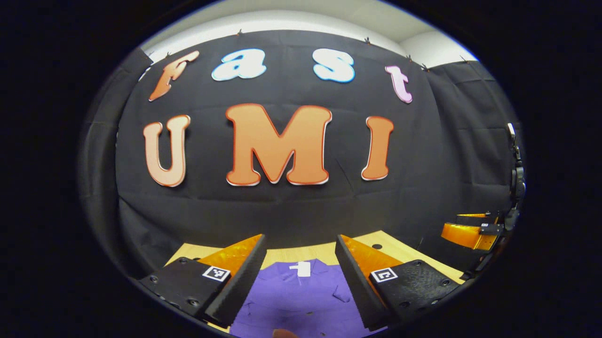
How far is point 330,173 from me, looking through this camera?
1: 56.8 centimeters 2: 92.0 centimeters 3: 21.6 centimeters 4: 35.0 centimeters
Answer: 1
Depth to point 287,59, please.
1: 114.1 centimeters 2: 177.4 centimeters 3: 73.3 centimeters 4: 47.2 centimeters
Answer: 4
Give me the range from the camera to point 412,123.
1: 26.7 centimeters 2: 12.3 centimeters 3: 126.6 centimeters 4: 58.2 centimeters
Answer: 4
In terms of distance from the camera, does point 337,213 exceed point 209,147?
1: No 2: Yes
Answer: 2
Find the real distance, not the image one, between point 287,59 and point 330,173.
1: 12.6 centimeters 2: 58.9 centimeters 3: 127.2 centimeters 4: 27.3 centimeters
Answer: 2
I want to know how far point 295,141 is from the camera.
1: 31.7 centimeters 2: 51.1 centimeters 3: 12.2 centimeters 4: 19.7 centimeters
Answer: 2
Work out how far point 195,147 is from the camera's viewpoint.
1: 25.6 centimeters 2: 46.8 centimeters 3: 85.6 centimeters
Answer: 2
